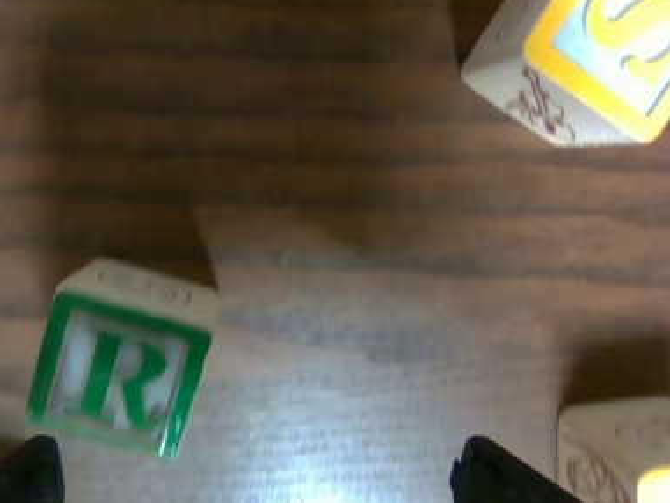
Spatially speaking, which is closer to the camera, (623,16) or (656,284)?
(623,16)

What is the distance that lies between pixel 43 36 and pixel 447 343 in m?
0.116

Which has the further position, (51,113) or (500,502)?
(51,113)

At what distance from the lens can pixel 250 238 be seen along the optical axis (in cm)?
13.1

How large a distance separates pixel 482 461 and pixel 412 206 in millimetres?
64

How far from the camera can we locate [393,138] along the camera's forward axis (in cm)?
13.3

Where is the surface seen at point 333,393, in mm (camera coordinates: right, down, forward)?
(-1, 35, 140)

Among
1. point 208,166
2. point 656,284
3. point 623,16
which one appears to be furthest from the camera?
point 656,284

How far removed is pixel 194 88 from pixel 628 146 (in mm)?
100

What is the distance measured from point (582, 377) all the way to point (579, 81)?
77 mm

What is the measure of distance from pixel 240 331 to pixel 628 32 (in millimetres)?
96

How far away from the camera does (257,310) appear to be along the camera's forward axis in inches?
5.26

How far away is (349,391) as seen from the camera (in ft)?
0.460

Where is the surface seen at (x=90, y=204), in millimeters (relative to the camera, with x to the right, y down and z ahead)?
(-55, -11, 124)

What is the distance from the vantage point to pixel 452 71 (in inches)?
5.23

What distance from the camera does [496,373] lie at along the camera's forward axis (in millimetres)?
146

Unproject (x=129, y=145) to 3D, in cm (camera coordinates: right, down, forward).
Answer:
(-4.6, -2.4, 12.3)

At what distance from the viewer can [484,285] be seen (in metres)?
0.142

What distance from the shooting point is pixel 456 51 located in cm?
13.2

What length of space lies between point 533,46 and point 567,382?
84mm

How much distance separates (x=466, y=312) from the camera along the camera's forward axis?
0.142m

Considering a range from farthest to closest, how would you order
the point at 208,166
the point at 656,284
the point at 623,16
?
the point at 656,284 → the point at 208,166 → the point at 623,16

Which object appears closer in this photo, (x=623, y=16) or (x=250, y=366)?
(x=623, y=16)
